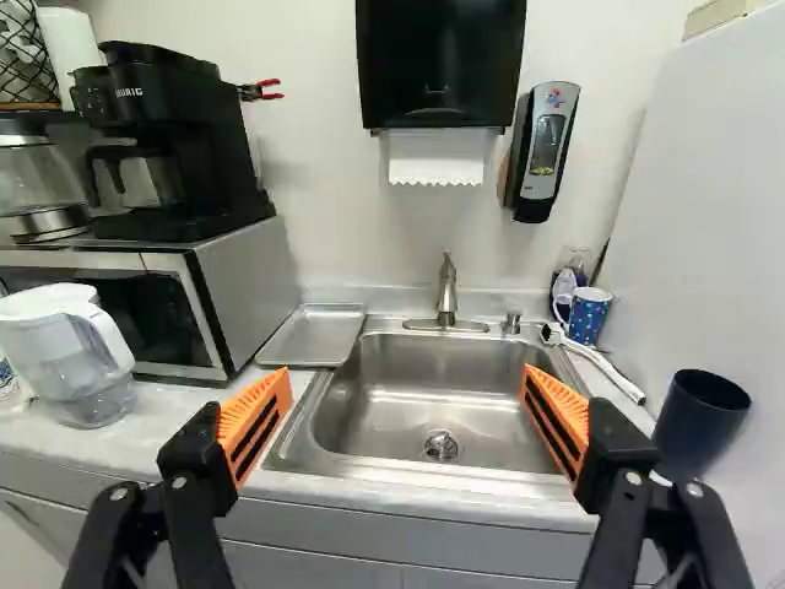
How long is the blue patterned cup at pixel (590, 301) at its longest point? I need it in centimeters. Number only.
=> 15.1
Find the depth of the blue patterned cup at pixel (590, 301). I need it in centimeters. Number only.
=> 72.5
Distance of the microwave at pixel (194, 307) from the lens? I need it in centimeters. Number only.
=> 56.4
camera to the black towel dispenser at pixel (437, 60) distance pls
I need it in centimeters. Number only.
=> 51.5
